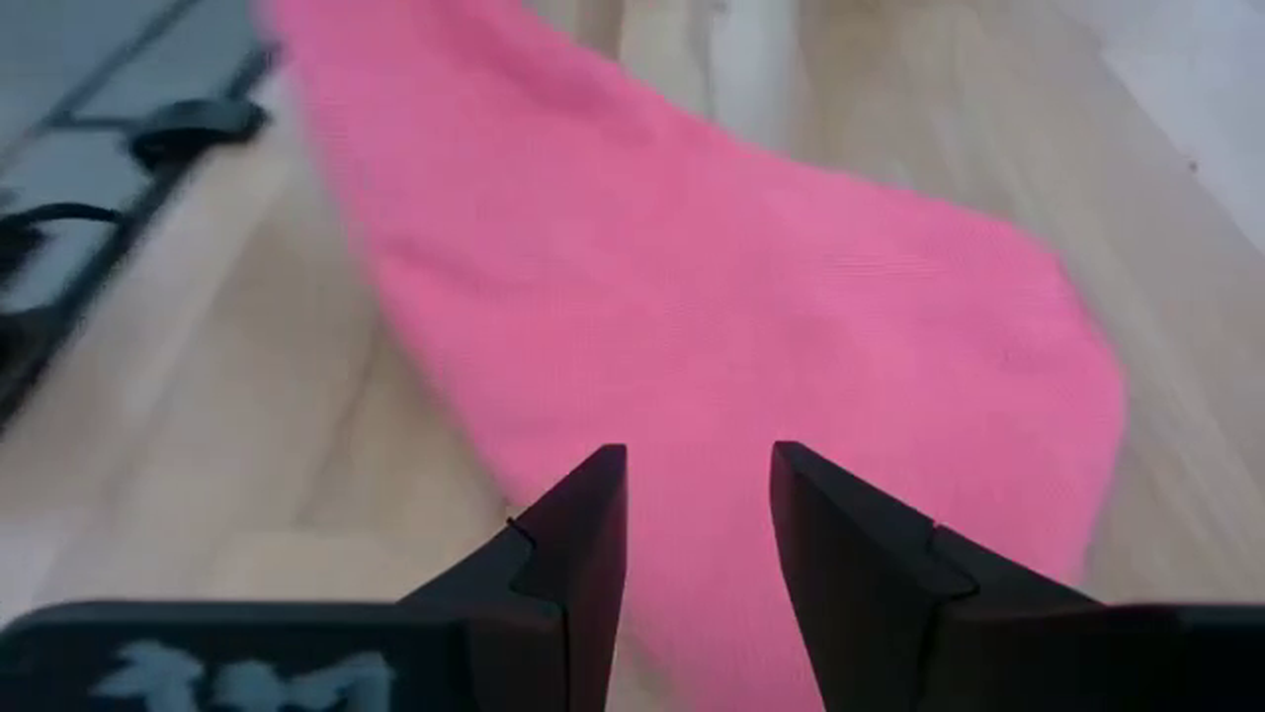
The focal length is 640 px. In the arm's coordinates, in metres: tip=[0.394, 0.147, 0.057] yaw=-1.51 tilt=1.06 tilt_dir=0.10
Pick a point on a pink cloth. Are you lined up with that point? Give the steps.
Pink cloth: at (752, 297)
Going straight down, the gripper lands at: (696, 598)
Gap right in the picture ≈ 0.025 m
Gap up in the picture ≈ 0.097 m
Picture right, in the arm's axes = (cos(yaw), sin(yaw)) = (cos(-1.51), sin(-1.51)) = (0.061, -0.998)
Picture up, in the arm's axes = (-sin(yaw), cos(yaw)) = (0.998, 0.061)
Move = gap right × picture right + gap up × picture up = 0.025 × (0.061, -0.998) + 0.097 × (0.998, 0.061) = (0.098, -0.019) m
Target = tip + move = (0.394, 0.147) + (0.098, -0.019) = (0.492, 0.128) m
Length of the move = √(0.098² + (-0.019)²) = 0.100 m
Lined up (within 0.02 m)? 0.100 ≥ 0.02, so no
